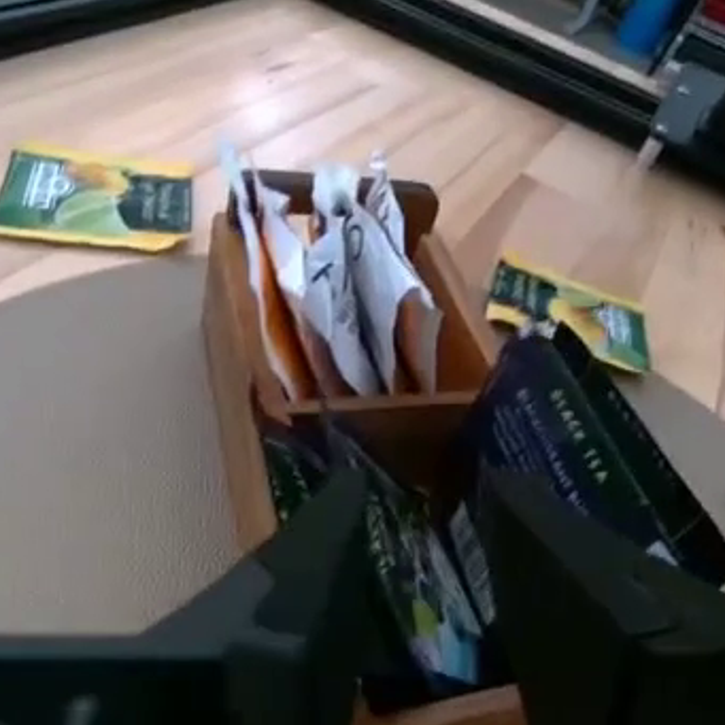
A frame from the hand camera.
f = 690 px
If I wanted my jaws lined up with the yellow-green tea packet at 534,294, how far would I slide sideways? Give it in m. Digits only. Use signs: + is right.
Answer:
+0.066
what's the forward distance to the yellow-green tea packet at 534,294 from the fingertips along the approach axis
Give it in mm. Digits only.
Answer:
216
